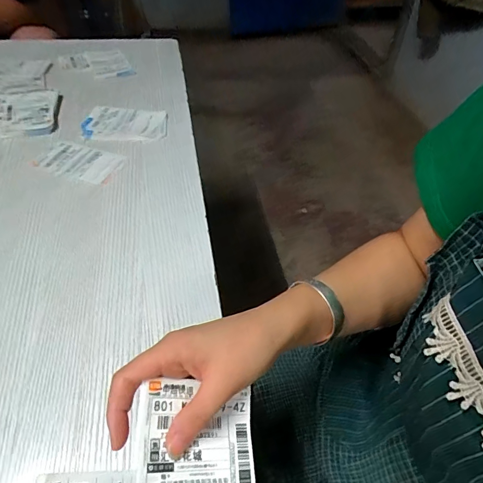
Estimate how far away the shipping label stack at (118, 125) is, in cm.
66.1
